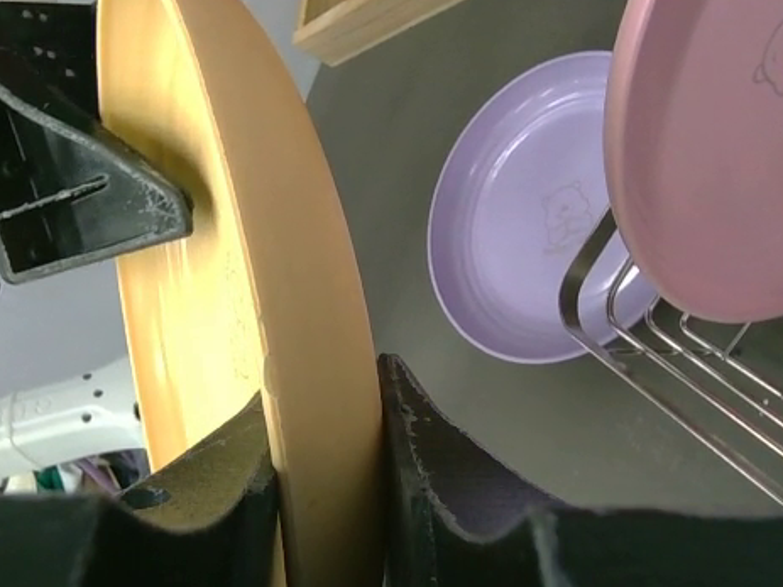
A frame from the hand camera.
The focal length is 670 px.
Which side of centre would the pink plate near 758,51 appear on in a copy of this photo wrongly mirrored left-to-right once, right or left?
left

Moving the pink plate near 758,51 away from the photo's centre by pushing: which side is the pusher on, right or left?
left

